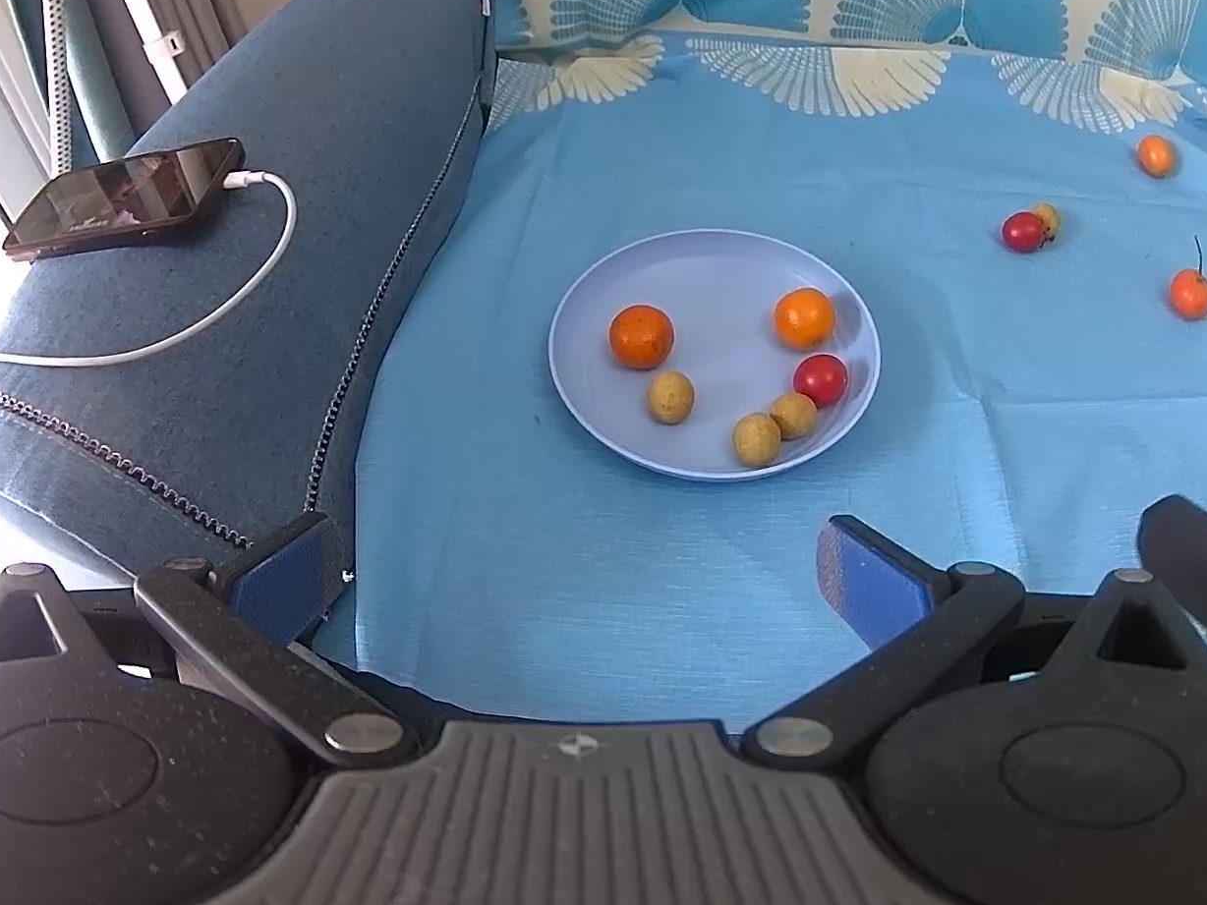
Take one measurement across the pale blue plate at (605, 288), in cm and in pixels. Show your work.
True size ≈ 19.9 cm
Opposite edges: (547, 355), (881, 355)
Size in pixels = 881 - 547 = 334 px
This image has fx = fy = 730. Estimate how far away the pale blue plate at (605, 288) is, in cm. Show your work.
Depth = focal length · true size / size in pixels = 730 · 19.9 / 334 = 43.5 cm
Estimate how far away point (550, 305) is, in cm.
49.1
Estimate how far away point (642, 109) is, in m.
0.648
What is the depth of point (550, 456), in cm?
40.8
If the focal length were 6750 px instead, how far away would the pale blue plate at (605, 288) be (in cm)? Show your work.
Depth = focal length · true size / size in pixels = 6750 · 19.9 / 334 = 402.2 cm
